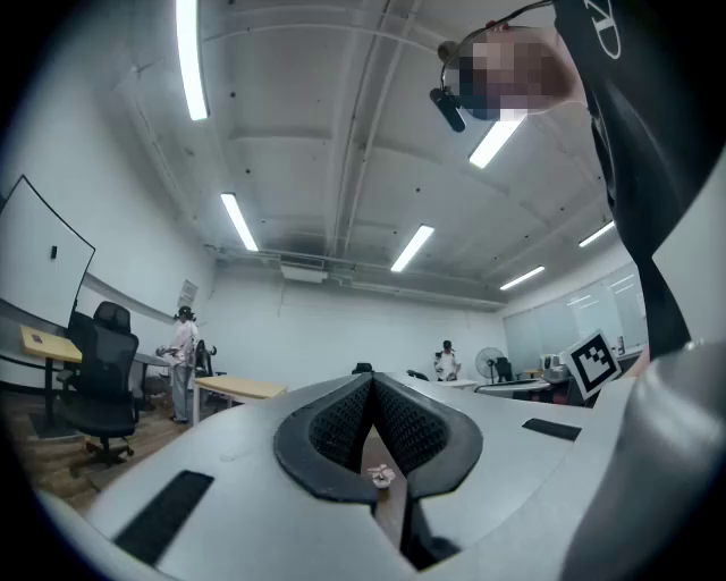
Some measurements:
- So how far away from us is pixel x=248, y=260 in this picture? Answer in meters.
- ~3.819 m.
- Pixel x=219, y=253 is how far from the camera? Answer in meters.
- ~3.228 m.
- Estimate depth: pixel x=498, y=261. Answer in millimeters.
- ~4231 mm.
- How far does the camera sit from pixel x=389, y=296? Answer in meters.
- ~4.326 m.
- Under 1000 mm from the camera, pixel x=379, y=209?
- Nope.
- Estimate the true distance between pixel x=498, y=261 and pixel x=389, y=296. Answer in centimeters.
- ~334.1 cm.
